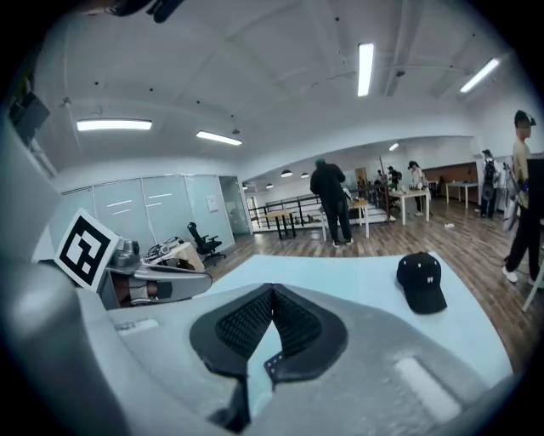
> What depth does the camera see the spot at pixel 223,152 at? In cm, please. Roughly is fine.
393
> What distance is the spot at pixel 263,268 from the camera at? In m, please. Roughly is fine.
0.77
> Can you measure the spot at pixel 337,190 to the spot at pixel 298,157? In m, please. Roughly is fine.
2.02
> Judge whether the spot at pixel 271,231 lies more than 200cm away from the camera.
Yep.
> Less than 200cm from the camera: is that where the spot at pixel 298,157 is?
Nope.
